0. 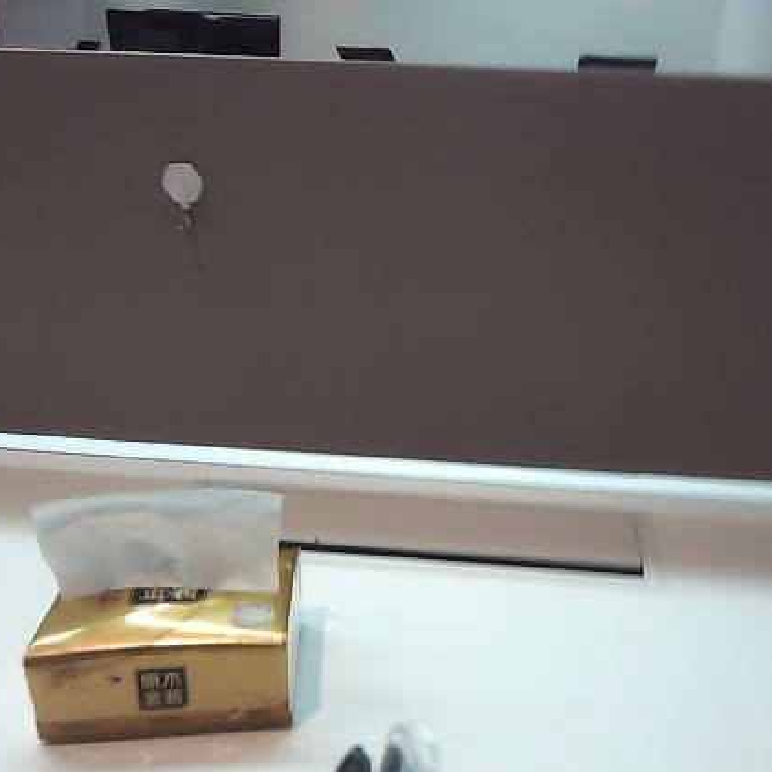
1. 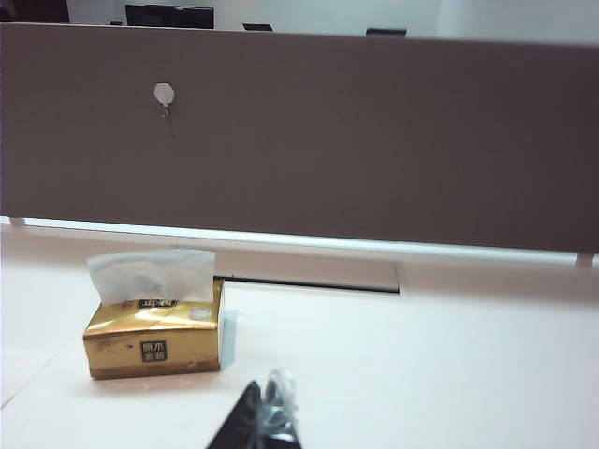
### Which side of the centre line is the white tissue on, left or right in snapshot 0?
left

